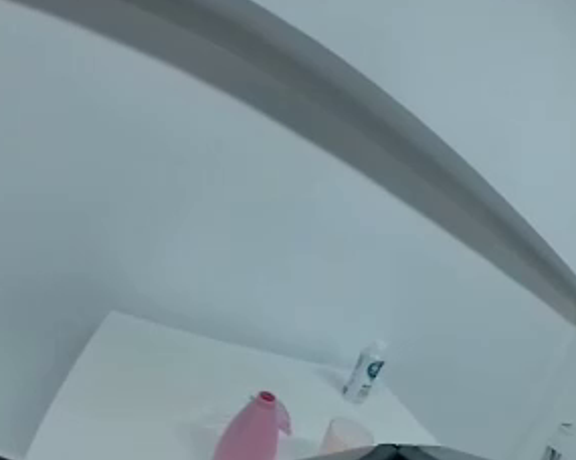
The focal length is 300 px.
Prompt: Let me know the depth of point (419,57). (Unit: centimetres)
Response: Around 70.1 centimetres.

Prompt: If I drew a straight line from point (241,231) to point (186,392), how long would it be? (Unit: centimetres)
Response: Around 41.9 centimetres.

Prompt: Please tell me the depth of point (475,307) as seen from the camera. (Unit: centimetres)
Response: Around 101.6 centimetres.

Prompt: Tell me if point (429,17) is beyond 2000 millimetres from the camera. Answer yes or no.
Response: No.

